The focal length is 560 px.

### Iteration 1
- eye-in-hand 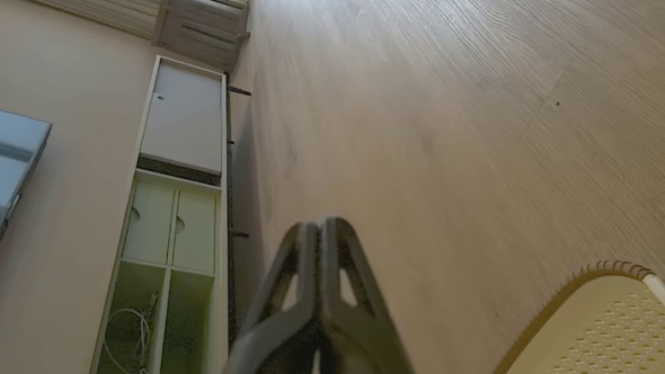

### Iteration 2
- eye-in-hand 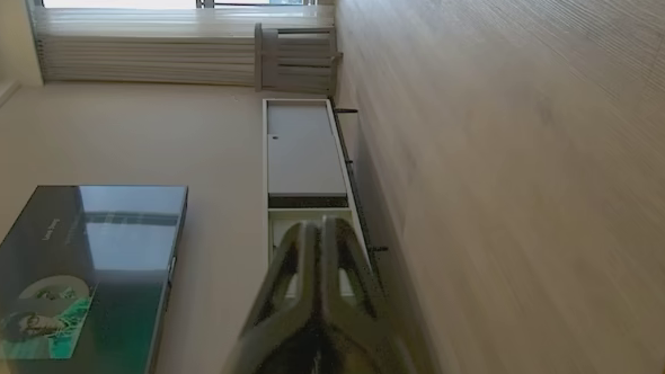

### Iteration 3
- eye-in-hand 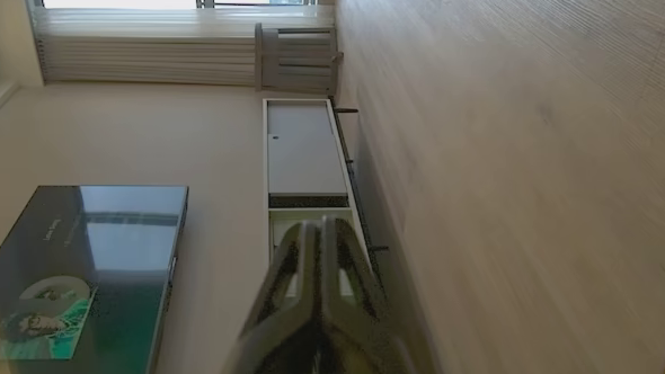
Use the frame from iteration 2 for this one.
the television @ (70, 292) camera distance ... 2.01 m
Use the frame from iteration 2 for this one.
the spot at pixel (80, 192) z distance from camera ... 2.51 m
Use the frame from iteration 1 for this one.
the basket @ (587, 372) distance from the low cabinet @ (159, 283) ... 1.42 m
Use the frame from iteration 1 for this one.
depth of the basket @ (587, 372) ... 0.49 m
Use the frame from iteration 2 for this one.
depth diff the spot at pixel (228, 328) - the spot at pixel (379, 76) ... -0.37 m
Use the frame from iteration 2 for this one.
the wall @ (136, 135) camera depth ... 3.12 m
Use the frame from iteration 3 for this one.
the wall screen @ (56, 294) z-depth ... 2.00 m
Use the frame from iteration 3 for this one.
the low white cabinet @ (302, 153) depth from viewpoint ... 2.41 m
